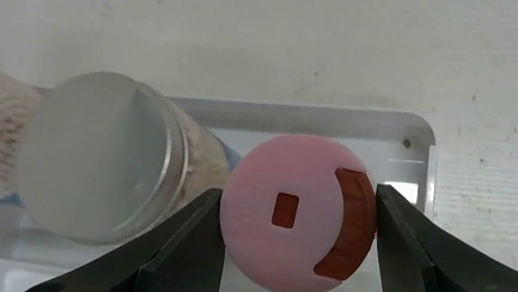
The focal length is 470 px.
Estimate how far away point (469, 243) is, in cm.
27.5
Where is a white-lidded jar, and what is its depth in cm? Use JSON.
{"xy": [114, 157], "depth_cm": 15.3}
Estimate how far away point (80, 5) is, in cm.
35.8
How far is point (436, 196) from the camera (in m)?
0.28
